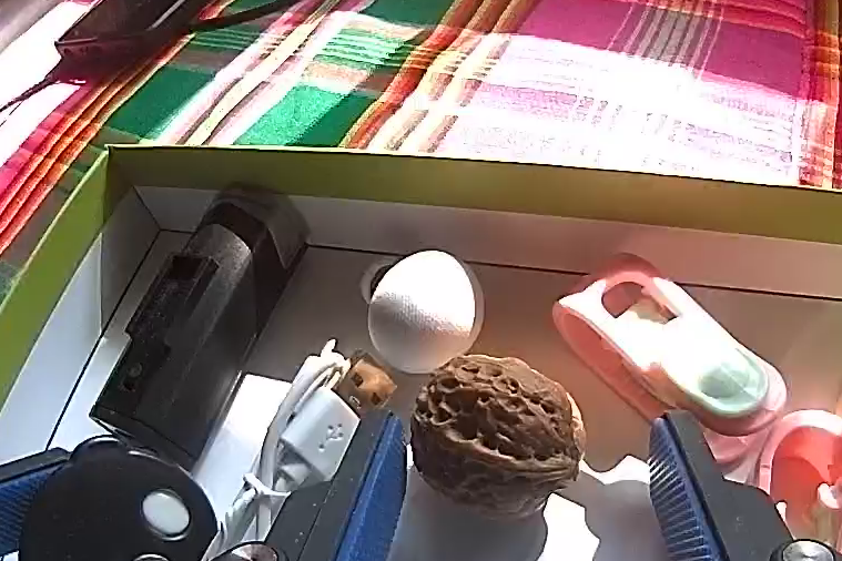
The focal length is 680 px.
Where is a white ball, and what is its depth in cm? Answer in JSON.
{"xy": [421, 308], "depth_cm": 13.3}
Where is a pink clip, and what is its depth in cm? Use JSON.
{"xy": [663, 350], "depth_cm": 12.3}
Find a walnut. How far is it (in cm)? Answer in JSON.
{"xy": [495, 435], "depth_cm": 11.3}
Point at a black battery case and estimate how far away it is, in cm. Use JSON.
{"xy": [204, 323], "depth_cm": 13.9}
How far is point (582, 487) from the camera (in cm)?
13.0
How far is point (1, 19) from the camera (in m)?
0.337
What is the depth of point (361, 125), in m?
0.205
